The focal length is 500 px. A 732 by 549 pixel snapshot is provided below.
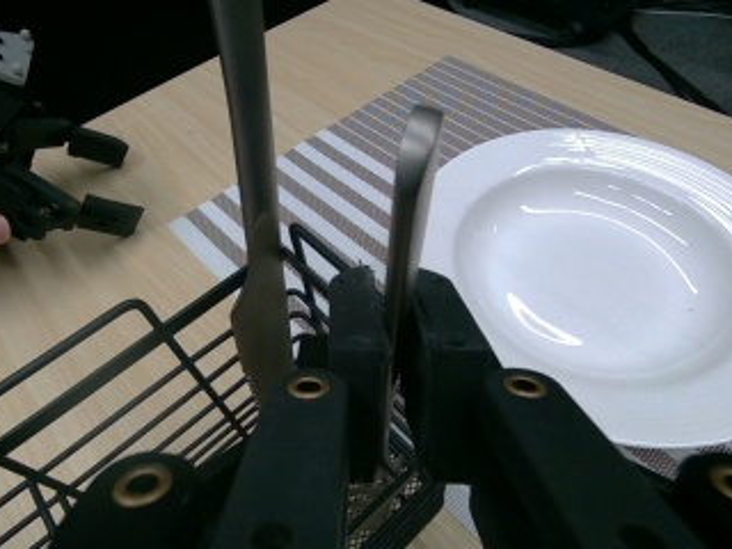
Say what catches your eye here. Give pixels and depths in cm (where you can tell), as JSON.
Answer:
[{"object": "flat metal utensil handle", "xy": [410, 207]}, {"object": "white plate", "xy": [648, 264], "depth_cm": 29.7}]

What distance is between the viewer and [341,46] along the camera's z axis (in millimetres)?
486

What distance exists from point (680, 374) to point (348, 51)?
1.288ft

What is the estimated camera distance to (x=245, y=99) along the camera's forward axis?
126mm

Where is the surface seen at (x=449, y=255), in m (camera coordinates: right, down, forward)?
(0.047, -0.011, 0.285)

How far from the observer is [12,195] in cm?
28.0

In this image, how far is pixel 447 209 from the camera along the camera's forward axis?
0.304m

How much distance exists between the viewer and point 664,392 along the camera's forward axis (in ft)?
0.762

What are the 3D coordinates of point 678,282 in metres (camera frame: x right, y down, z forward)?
(0.177, 0.005, 0.289)

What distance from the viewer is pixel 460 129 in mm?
398

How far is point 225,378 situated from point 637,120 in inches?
14.23

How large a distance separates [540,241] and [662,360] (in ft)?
0.309

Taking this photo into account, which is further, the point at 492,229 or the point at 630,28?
the point at 630,28

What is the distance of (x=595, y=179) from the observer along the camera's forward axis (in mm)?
322

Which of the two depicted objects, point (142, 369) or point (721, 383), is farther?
point (142, 369)

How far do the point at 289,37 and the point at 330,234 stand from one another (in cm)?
27.9

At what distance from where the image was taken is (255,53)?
122 mm

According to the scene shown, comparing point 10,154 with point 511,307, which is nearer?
point 511,307
